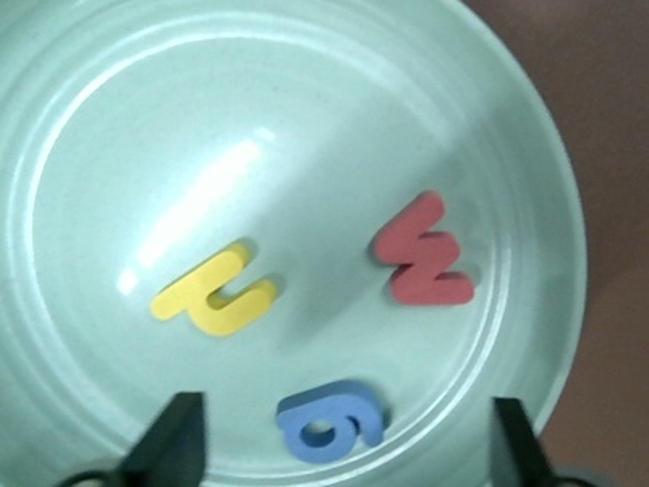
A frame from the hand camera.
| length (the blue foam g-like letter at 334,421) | 4 centimetres |
